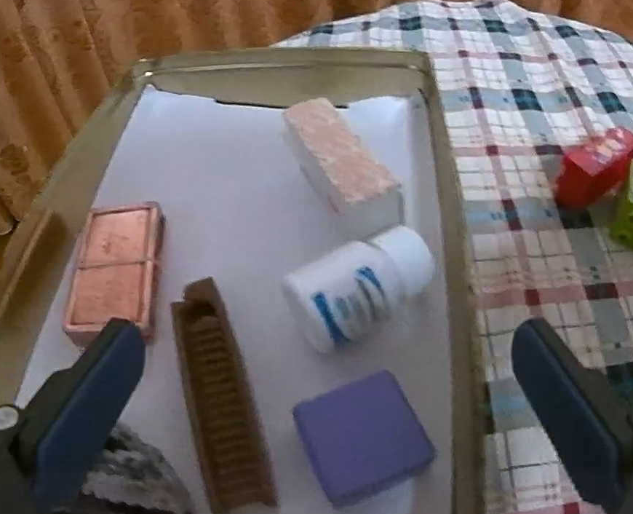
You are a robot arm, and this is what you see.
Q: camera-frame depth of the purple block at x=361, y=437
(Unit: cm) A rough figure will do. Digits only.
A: 14
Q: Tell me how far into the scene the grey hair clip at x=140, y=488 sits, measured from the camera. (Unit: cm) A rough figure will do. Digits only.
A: 13
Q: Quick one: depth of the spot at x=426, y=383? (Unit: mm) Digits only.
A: 169
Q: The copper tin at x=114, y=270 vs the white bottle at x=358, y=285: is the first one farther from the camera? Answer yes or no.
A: yes
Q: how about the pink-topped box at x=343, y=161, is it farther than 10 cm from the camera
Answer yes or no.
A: yes
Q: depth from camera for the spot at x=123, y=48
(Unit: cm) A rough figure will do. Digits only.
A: 59
